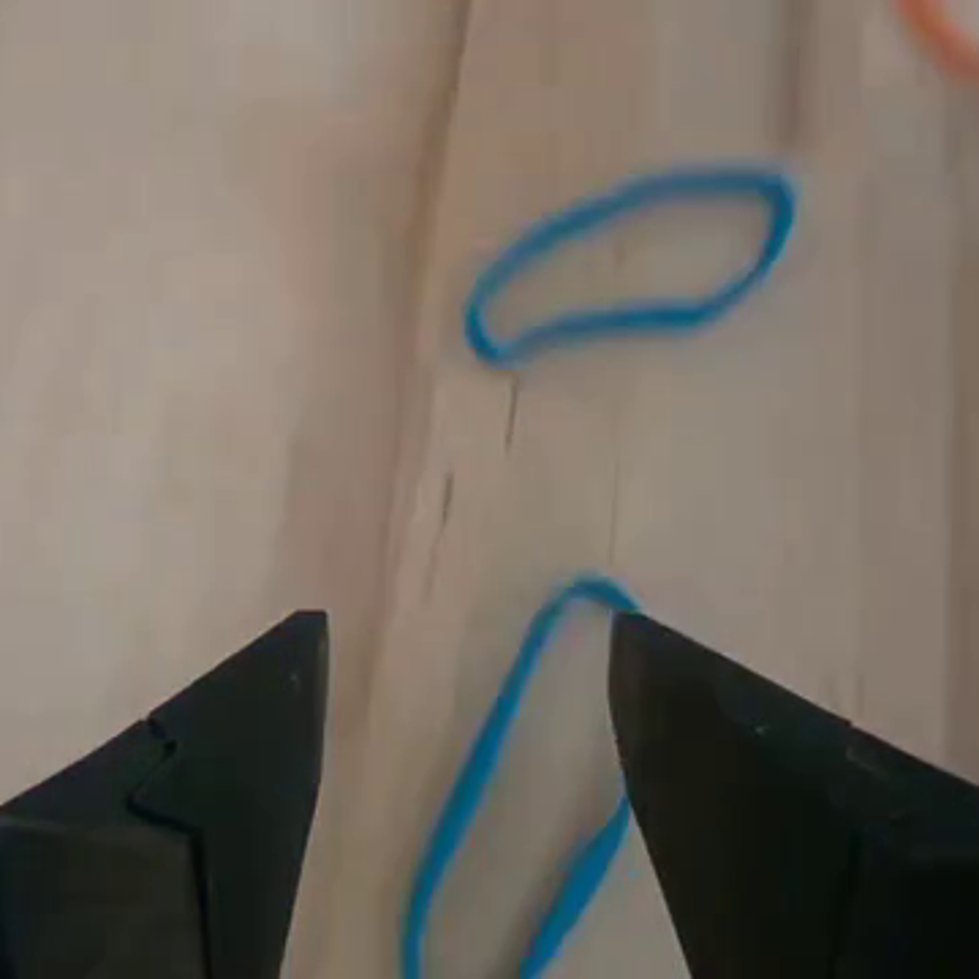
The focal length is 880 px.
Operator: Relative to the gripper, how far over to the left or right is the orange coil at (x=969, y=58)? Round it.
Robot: 12 cm right
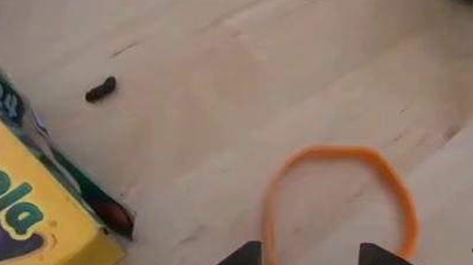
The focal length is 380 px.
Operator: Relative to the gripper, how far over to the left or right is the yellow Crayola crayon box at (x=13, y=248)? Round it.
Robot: 7 cm left
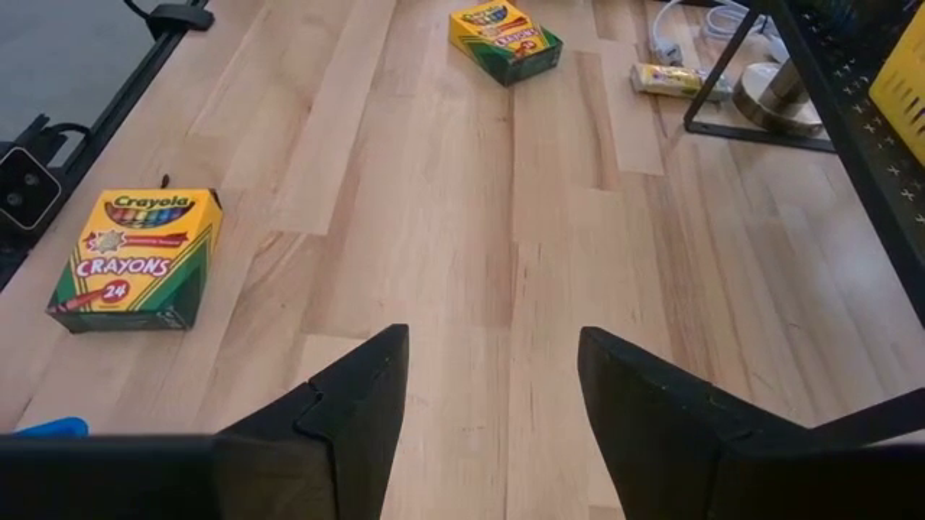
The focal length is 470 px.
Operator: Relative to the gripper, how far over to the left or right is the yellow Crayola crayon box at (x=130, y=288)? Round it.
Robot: 21 cm left
